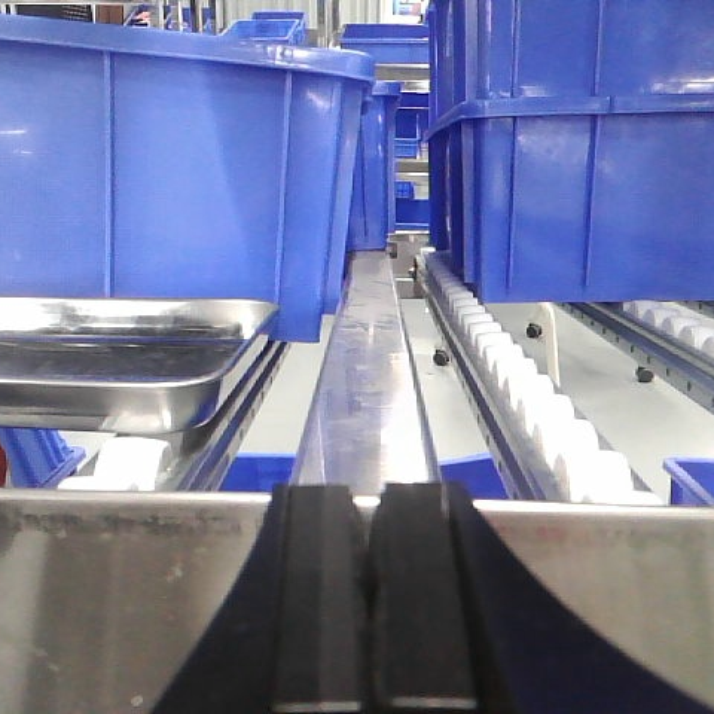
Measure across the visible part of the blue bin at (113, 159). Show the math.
True size ≈ 15.0 cm
Edge pixels: (99, 294), (128, 30)
Size in pixels = √((128 − 99)² + (294 − 30)²) = 266 px
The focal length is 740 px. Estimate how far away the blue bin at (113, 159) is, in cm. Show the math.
Distance from the camera = focal length × true size ÷ size in pixels = 740 × 15.0 ÷ 266 = 41.7 cm
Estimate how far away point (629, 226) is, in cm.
62.2
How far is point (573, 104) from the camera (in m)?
0.603
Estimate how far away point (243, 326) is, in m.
0.435
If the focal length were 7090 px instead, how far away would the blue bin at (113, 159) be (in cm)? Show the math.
Distance from the camera = focal length × true size ÷ size in pixels = 7090 × 15.0 ÷ 266 = 399.8 cm
